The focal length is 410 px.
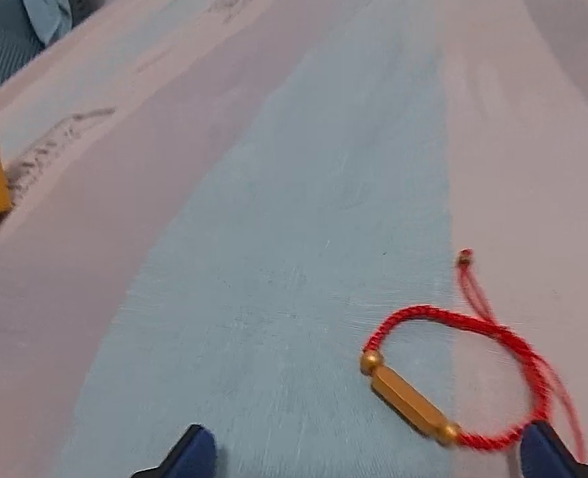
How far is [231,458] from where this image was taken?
121 mm

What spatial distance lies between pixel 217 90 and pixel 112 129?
0.342ft

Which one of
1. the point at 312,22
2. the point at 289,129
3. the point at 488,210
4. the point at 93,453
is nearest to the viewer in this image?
the point at 93,453

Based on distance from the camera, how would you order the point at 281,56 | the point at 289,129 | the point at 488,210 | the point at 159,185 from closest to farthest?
the point at 488,210 < the point at 159,185 < the point at 289,129 < the point at 281,56

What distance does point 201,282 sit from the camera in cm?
18.3

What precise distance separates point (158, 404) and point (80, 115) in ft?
1.324

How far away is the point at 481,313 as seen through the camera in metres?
0.147

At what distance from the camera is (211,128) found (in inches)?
12.12

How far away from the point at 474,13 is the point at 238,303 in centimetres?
61.0

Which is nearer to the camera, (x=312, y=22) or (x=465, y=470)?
(x=465, y=470)

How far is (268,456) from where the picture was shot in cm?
11.9

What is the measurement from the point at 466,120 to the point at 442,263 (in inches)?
6.26

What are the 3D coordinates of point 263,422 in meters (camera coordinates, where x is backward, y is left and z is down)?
(-0.128, 0.012, 0.061)

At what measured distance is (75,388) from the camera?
0.150m

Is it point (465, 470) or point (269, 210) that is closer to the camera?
point (465, 470)

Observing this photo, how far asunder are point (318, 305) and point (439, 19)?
1.733 ft

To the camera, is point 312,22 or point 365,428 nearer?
point 365,428

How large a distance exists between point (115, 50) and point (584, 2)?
907 millimetres

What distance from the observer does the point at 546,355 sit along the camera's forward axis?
0.129 meters

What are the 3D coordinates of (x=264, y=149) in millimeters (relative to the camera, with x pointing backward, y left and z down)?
(-268, 21, -59)

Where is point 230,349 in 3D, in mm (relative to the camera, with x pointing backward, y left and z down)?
(-153, 25, 41)

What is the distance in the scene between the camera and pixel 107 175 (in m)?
0.283

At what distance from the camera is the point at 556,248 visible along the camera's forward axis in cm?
17.0
